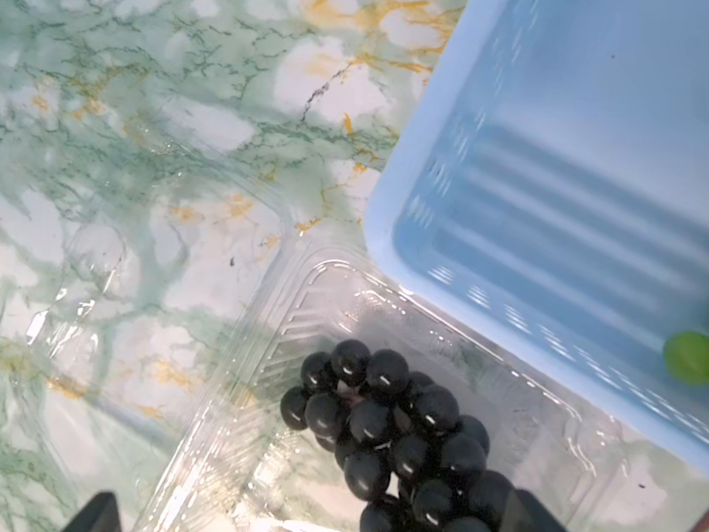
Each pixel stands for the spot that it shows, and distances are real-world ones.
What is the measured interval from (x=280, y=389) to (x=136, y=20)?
0.209 meters

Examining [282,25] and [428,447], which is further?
[282,25]

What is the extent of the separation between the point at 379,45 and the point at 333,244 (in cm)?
9.5

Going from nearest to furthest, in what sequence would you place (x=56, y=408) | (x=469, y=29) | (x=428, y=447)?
(x=469, y=29), (x=428, y=447), (x=56, y=408)

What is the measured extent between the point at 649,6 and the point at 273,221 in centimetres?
18.9

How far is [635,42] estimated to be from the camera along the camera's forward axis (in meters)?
0.233

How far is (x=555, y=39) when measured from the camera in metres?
0.238

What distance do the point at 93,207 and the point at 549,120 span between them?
242 mm

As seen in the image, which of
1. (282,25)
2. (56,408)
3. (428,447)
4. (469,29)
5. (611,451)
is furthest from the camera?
(56,408)

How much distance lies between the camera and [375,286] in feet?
0.828

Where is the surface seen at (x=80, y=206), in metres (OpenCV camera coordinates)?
(-0.159, -0.033, 0.283)

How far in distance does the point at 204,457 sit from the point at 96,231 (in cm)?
13.1

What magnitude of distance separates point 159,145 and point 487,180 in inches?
6.82

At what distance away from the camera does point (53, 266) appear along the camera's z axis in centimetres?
28.6

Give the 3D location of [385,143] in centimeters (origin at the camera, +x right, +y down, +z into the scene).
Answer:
(1.4, -5.6, 25.2)

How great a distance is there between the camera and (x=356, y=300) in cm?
25.5

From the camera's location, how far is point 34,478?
0.287 m

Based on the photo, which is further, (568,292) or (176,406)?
(176,406)

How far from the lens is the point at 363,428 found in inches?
8.58

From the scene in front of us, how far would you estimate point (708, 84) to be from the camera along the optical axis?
22.8 cm

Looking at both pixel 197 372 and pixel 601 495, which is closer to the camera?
pixel 601 495

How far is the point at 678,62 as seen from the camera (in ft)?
0.755

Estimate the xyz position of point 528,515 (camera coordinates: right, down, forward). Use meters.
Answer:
(0.026, 0.036, 0.087)
